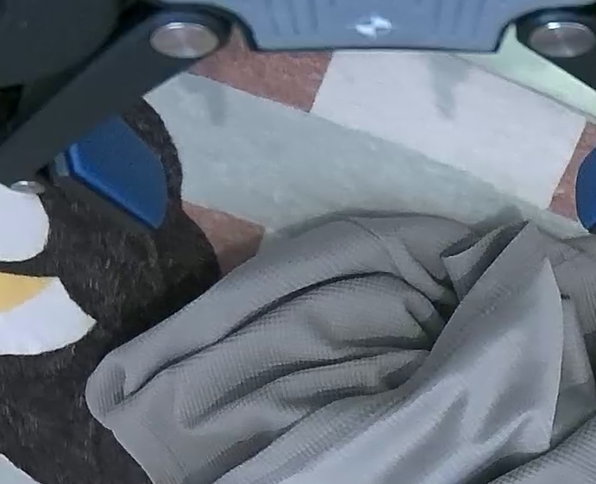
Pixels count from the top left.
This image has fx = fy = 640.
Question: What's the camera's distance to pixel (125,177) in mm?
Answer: about 127 mm

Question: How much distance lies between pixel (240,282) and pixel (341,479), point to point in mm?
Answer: about 102 mm

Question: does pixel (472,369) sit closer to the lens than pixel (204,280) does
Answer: yes

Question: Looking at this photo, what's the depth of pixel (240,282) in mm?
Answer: about 298 mm

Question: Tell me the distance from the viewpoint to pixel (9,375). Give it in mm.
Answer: about 371 mm

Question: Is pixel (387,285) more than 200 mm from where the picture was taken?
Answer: yes

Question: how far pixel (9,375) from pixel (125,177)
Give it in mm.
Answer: about 299 mm

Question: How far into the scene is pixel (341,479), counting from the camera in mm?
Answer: about 276 mm

